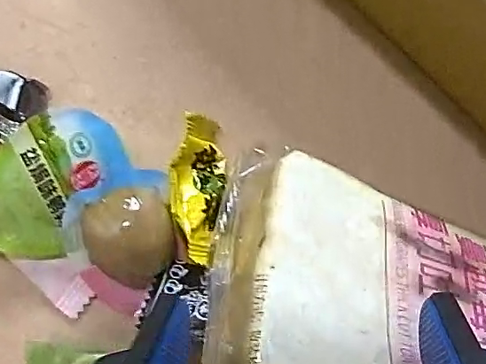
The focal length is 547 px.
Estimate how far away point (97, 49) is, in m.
0.171
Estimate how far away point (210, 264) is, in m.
0.145
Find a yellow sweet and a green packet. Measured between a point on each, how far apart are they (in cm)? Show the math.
Yellow sweet: at (199, 188), depth ≈ 15.7 cm
Green packet: at (35, 188), depth ≈ 13.8 cm
Difference across the image ≈ 4.4 cm
Depth difference = 15.7 - 13.8 = 1.9 cm
Total distance = √(difference across the image² + depth difference²) = √(4.4² + 1.9²) = 4.8 cm
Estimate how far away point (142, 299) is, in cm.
15.8
